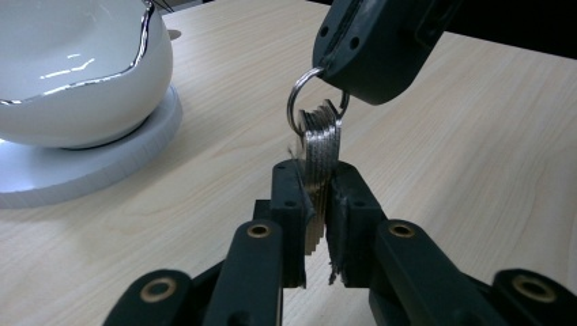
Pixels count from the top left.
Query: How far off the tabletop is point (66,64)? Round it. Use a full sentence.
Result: Relative to the tabletop, the height of point (66,64) is 5 cm.
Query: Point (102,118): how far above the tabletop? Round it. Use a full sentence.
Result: Point (102,118) is 5 cm above the tabletop.
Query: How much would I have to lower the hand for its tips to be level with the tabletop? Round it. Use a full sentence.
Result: To bring its tips level with the tabletop, the hand must descend 6 cm.
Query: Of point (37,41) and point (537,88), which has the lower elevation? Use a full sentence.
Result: Of point (37,41) and point (537,88), point (537,88) is lower.
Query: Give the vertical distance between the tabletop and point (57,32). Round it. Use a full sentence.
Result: Point (57,32) is 7 cm above the tabletop.
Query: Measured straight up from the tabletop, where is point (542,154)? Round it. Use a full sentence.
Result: Point (542,154) is 0 cm above the tabletop.
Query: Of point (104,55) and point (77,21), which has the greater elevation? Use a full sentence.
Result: The one that's higher is point (77,21).
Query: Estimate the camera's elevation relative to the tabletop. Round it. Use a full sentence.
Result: The camera is 15 cm above the tabletop.
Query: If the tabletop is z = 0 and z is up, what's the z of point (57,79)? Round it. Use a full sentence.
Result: Point (57,79) is 4 cm above the tabletop.
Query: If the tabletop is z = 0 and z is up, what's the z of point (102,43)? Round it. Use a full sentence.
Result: Measured up from the tabletop, point (102,43) is at 6 cm.
